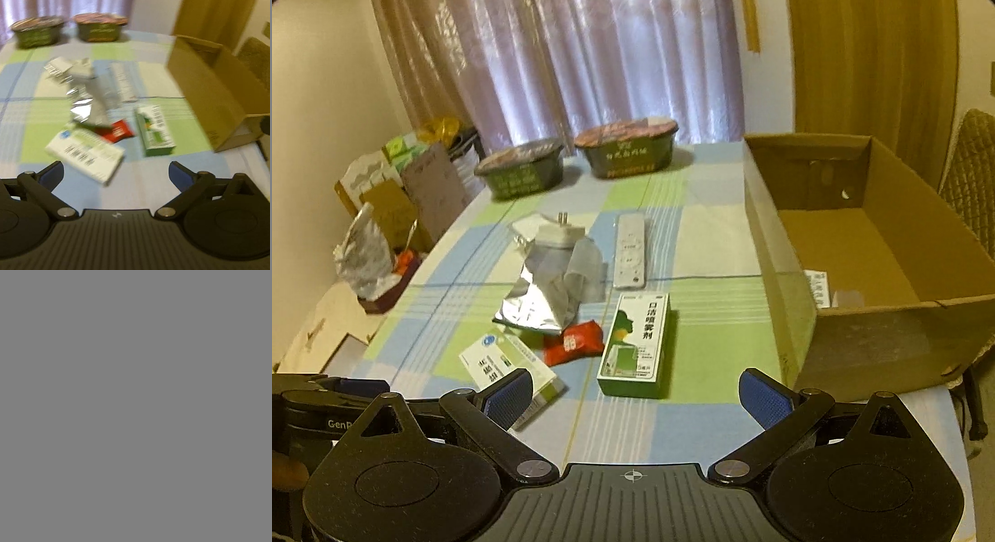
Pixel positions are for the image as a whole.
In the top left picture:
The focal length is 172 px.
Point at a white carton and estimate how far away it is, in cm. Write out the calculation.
Pixel: (85, 153)
Edges: (54, 135), (116, 168)
Apparent size = √((116 - 54)² + (168 - 135)²) = 70 px
Real size ≈ 12.5 cm
Distance from the camera = focal length · real size / apparent size = 172 · 12.5 / 70 = 30.7 cm
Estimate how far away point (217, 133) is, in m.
0.341
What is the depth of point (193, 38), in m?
0.460
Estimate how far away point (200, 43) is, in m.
0.473
